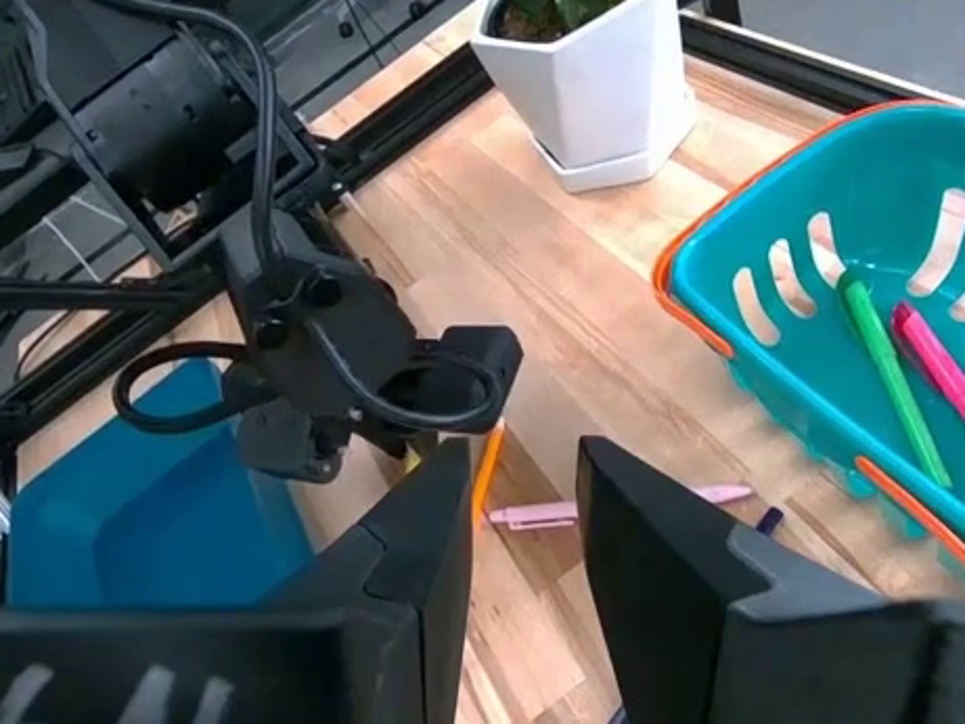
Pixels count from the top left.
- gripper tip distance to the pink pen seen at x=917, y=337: 33.0 cm.
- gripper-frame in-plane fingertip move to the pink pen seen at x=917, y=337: 22.3 cm right and 6.3 cm down.
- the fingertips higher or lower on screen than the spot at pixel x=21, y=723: Higher.
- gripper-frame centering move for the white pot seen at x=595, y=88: 7.5 cm right and 5.9 cm up.
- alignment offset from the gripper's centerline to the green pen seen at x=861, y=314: 20.6 cm right and 5.8 cm down.
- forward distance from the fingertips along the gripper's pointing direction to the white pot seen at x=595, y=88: 39.3 cm.
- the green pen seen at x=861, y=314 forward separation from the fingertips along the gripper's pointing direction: 25.8 cm.
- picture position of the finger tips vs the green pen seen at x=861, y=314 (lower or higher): Lower.
